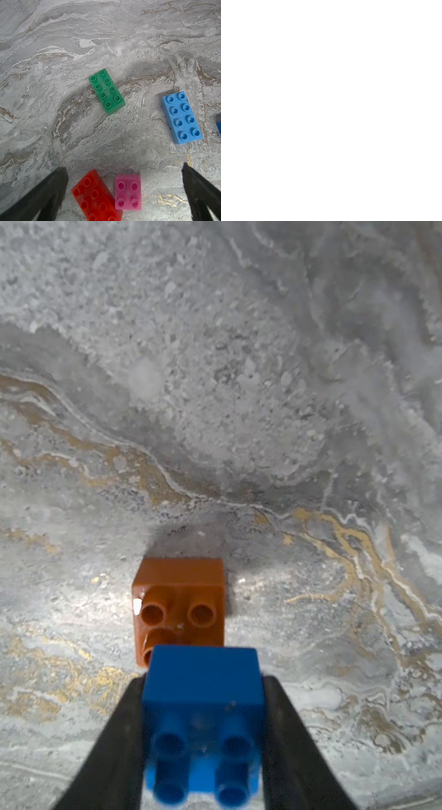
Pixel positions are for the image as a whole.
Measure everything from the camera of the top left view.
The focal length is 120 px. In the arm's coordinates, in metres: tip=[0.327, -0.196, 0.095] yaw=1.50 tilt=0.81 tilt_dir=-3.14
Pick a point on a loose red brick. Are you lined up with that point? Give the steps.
Loose red brick: pixel (94, 197)
Going straight down, the gripper lands at: (130, 163)
Error right in the image ≈ -0.044 m
Error up in the image ≈ -0.033 m
Image right, in the arm's axes = (cos(yaw), sin(yaw)) = (cos(1.50), sin(1.50)) = (0.071, 0.997)
Image up, in the arm's axes = (-sin(yaw), cos(yaw)) = (-0.997, 0.071)
Move = error right × image right + error up × image up = -0.044 × (0.071, 0.997) + (-0.033) × (-0.997, 0.071) = (0.030, -0.046) m
Target = tip + move = (0.327, -0.196) + (0.030, -0.046) = (0.357, -0.242) m
Distance to move = √(0.030² + (-0.046)²) = 0.055 m
Lined up (within 0.02 m)? 0.055 ≥ 0.02, so no
